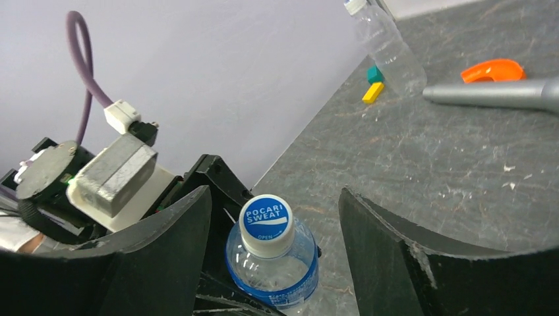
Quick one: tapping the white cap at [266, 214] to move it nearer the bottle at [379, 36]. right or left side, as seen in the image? left
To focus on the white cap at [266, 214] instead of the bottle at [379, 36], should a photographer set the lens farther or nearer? nearer
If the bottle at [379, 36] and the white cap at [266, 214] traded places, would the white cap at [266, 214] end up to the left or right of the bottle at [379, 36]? right
